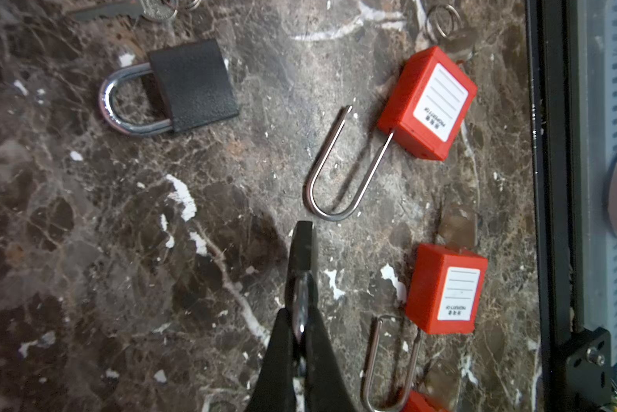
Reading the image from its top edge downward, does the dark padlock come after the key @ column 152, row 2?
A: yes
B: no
A: yes
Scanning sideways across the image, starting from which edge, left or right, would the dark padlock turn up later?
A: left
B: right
B: right
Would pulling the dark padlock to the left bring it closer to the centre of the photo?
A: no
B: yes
A: no
